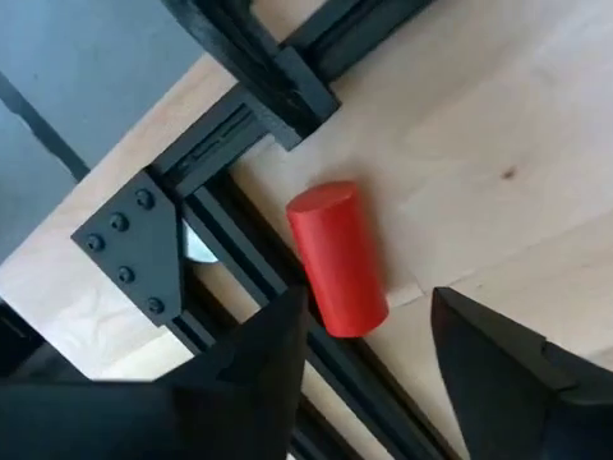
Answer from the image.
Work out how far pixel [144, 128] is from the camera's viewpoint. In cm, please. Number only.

19.1

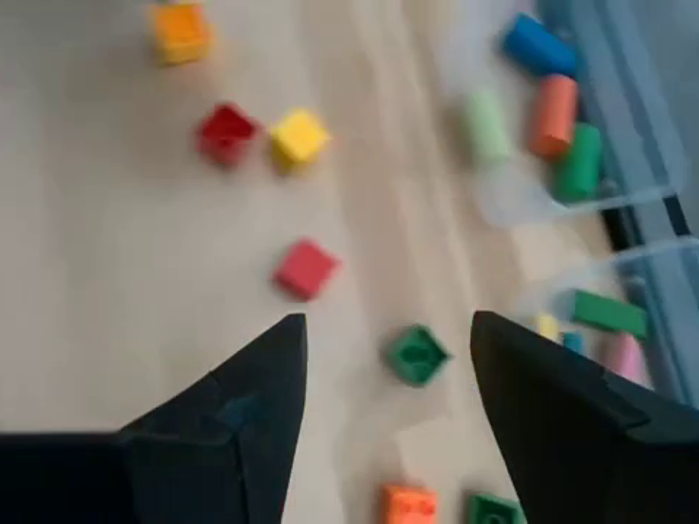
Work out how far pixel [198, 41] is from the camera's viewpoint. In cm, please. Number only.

31.8

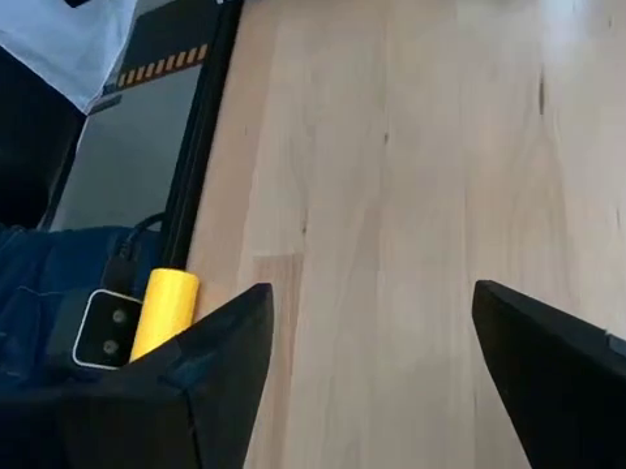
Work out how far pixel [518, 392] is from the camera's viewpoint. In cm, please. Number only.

8.4

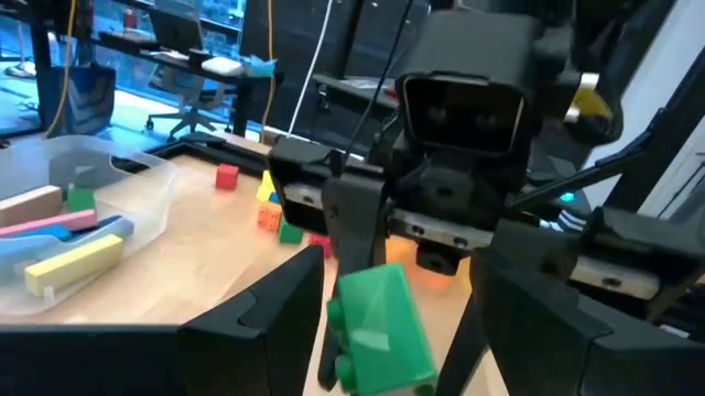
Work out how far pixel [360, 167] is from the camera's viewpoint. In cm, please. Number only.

16.5

